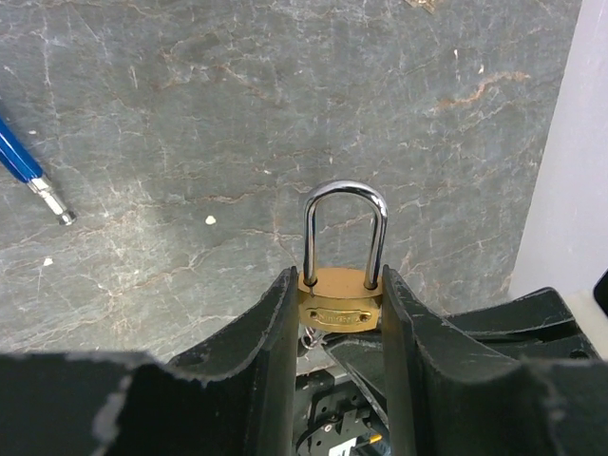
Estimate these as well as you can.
Of the surface at (x=238, y=88) and the surface at (x=109, y=18), the one farther from the camera is the surface at (x=238, y=88).
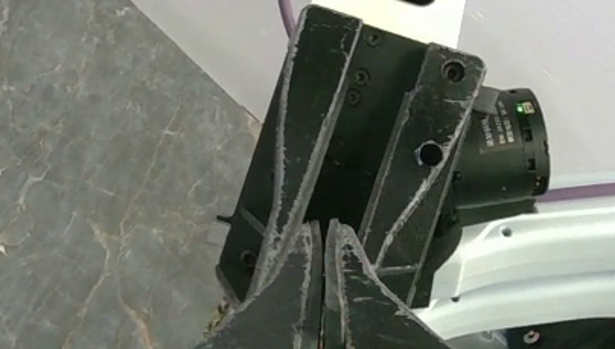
Of the surface at (x=184, y=142) and the surface at (x=477, y=81), the one farther from the camera is the surface at (x=184, y=142).
